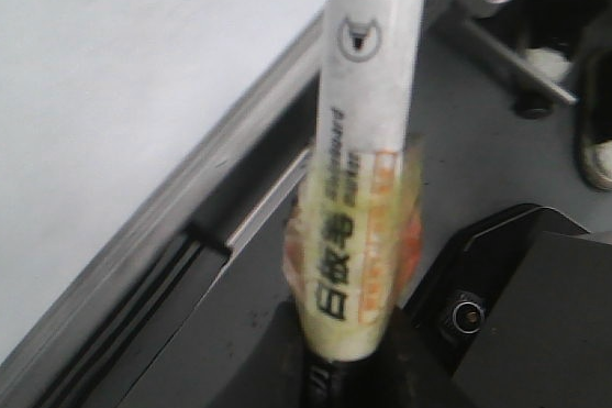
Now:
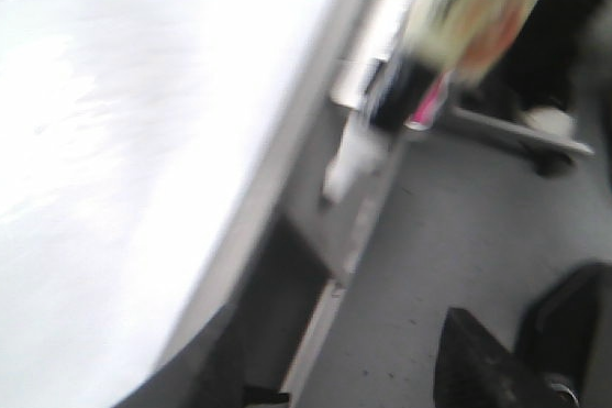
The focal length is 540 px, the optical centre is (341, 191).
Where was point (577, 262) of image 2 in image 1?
[518, 203]
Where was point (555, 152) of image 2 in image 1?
[539, 93]
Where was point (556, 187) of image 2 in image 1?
[525, 128]
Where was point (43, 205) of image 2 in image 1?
out of view
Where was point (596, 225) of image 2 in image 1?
[547, 175]
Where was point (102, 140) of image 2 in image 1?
out of view
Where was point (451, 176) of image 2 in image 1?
[432, 84]
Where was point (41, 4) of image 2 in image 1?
out of view
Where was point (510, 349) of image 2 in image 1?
[431, 261]
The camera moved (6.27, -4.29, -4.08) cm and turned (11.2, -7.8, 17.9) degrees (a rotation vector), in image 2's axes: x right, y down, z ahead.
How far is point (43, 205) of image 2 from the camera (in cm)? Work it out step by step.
In image 1: out of view, so can't triangulate
Estimated depth: about 23.1 cm
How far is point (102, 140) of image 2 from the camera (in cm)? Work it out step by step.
In image 1: out of view, so can't triangulate
Estimated depth: about 24.6 cm
